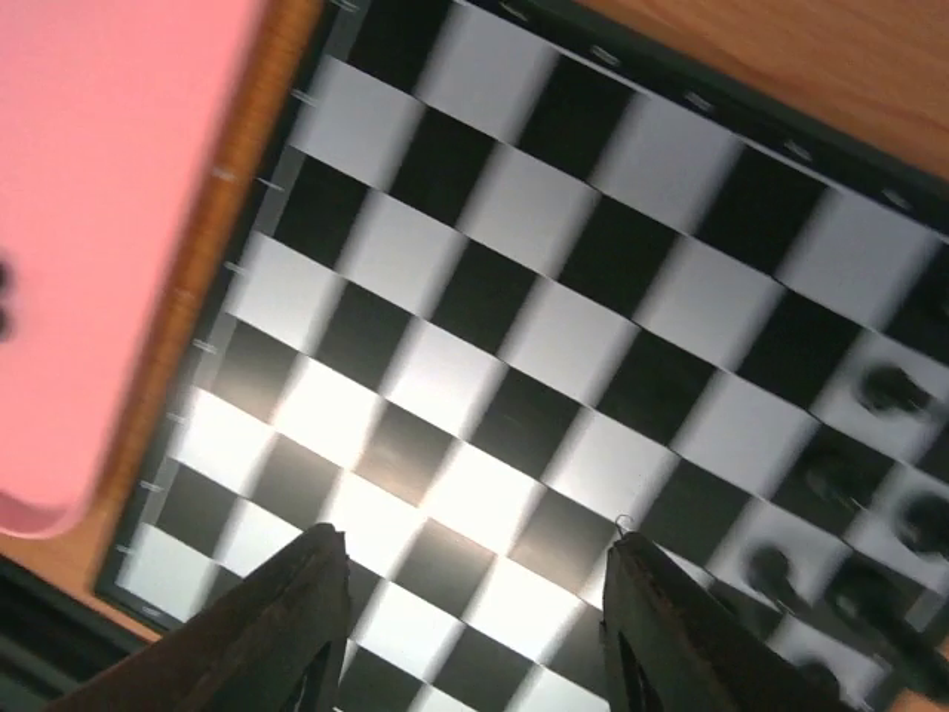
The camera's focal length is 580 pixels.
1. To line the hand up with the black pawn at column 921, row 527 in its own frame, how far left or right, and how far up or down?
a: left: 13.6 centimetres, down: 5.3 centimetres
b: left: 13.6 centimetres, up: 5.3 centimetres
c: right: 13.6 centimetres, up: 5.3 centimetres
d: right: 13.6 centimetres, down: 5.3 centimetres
d
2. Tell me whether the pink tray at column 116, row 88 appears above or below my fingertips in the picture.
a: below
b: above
b
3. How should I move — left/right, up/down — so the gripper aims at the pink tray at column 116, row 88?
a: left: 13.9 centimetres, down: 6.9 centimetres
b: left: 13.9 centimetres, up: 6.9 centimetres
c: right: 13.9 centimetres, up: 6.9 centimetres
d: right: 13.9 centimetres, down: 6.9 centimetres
b
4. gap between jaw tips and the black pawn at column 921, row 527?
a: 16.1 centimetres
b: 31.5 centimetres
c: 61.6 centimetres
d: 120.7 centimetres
a
